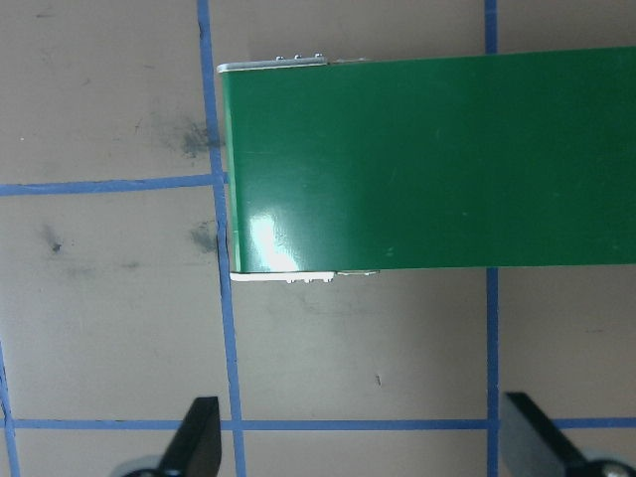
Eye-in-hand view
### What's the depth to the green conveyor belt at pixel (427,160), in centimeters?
Around 33.4 cm.

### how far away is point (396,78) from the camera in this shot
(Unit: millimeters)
Around 327 mm.

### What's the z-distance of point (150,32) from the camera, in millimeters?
Around 405 mm.

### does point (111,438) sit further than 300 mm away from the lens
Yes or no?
Yes.

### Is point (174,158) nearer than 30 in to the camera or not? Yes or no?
Yes.

